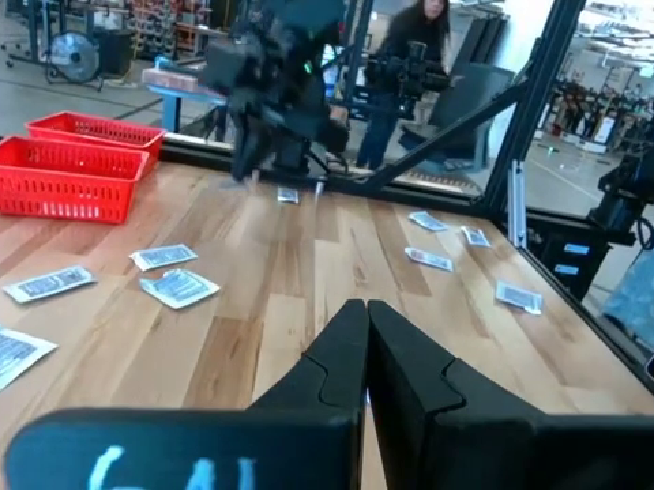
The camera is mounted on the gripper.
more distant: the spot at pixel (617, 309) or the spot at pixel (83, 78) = spot at pixel (83, 78)
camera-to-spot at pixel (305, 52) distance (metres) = 0.42
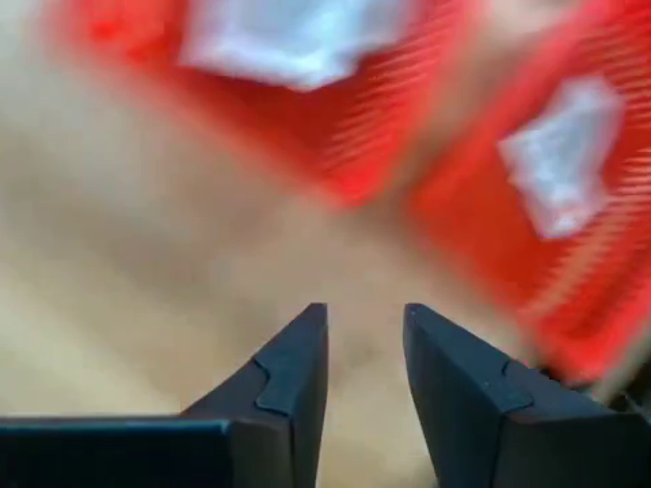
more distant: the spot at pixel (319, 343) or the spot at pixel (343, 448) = spot at pixel (343, 448)
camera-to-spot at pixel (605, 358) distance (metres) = 0.19
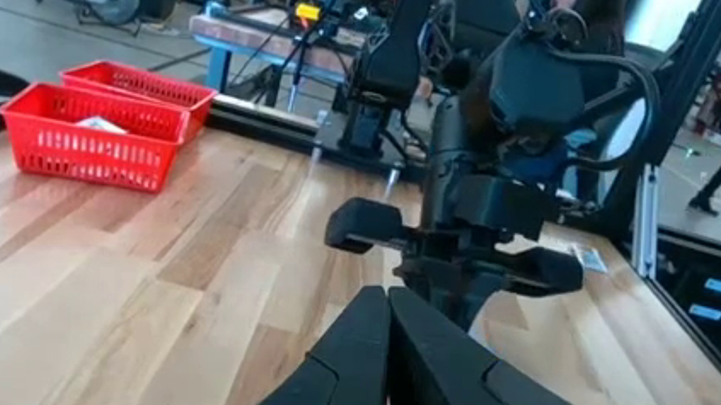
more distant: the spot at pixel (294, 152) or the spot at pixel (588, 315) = spot at pixel (294, 152)
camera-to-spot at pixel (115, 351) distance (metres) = 0.32
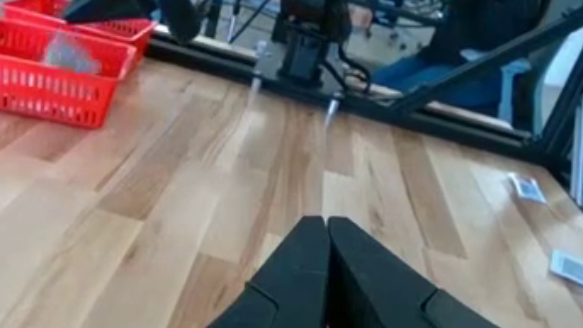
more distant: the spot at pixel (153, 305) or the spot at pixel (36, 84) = spot at pixel (36, 84)
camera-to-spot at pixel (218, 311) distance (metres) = 0.34
